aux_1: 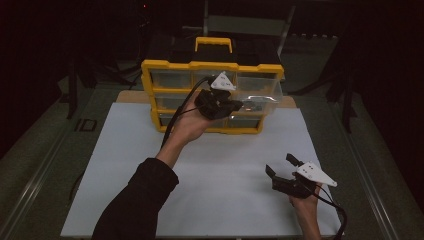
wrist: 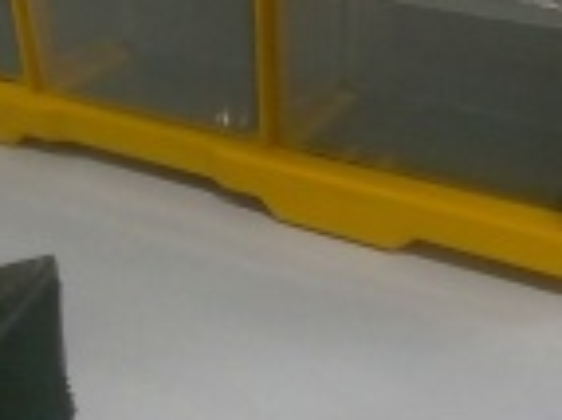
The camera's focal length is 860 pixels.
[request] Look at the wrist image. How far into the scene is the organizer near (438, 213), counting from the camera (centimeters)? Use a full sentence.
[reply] The distance from the camera to the organizer near (438, 213) is 29 cm.
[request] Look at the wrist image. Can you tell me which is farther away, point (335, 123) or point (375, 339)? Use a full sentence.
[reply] As for point (335, 123) and point (375, 339), the farther away is point (335, 123).
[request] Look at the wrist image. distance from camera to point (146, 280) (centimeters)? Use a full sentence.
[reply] Point (146, 280) appears at a camera distance of 30 cm.
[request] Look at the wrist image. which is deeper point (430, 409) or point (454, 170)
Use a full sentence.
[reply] Comparing how far point (430, 409) and point (454, 170) are from the camera, the farther is point (454, 170).
